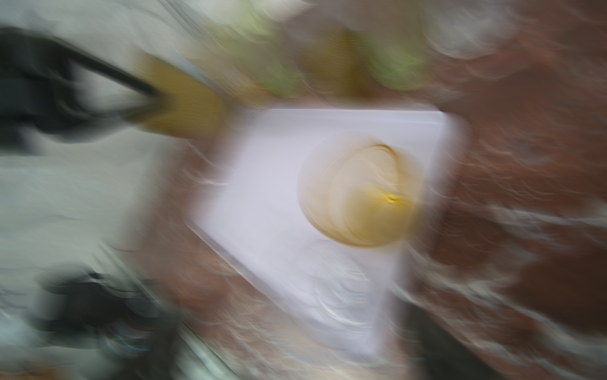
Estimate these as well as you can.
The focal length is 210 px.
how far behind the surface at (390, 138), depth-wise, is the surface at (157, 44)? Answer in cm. 41.3
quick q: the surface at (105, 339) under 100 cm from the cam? yes
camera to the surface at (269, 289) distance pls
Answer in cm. 18.6
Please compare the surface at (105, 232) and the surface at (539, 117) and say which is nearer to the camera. surface at (539, 117)
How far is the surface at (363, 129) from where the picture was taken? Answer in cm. 30.2
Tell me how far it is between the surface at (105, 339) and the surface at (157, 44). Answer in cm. 77.0
